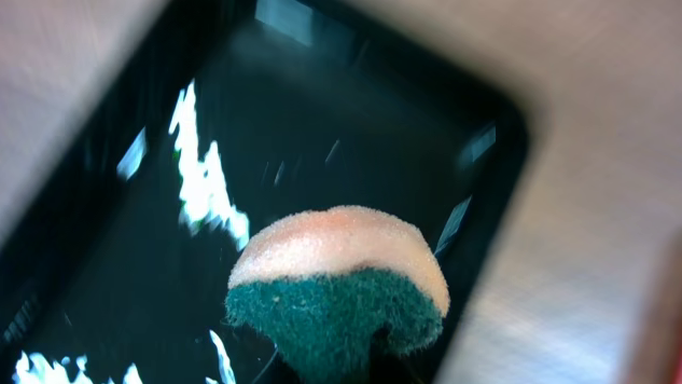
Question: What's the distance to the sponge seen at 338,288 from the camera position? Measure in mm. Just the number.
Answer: 64

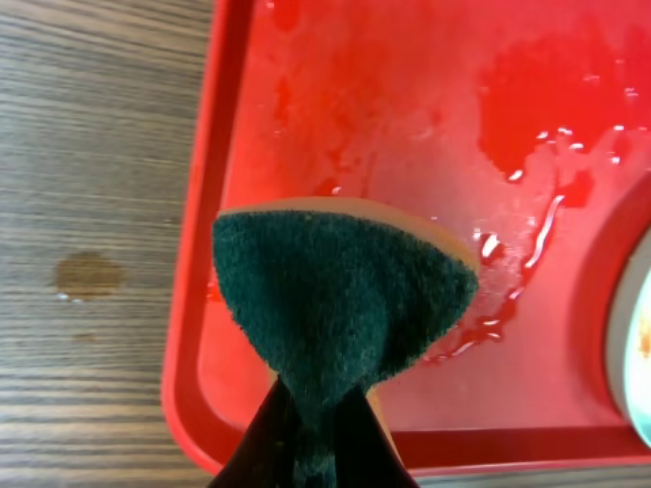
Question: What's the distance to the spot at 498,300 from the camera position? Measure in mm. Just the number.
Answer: 221

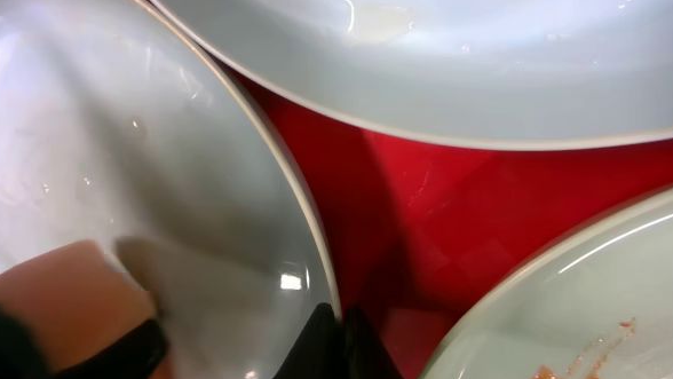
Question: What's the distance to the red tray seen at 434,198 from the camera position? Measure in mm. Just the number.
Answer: 94

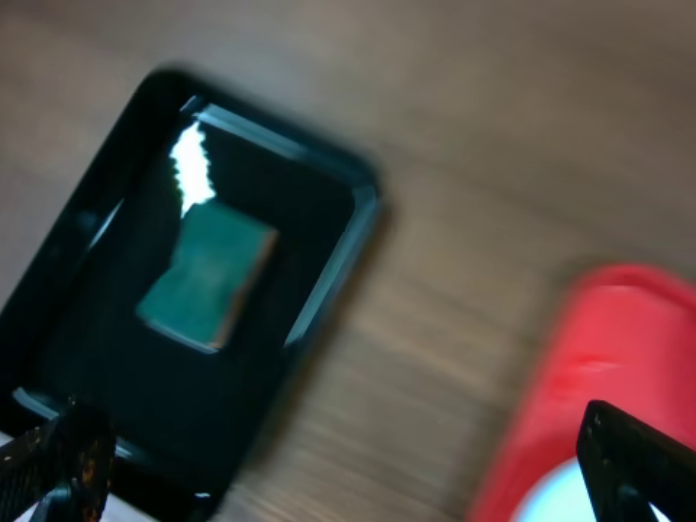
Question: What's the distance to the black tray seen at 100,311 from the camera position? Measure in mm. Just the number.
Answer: 344

